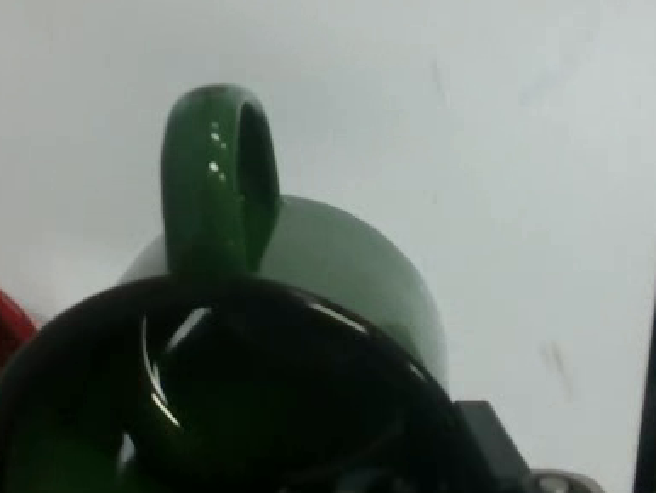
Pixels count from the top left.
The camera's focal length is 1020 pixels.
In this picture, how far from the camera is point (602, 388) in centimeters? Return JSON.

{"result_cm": 40.5}

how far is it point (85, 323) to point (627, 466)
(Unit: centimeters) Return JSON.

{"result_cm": 29.4}

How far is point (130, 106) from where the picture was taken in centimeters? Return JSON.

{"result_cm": 41.8}

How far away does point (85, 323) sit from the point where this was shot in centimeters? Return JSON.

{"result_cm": 16.1}

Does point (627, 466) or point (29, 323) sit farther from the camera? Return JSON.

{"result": "point (627, 466)"}

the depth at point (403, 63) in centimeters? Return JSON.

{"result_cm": 42.5}

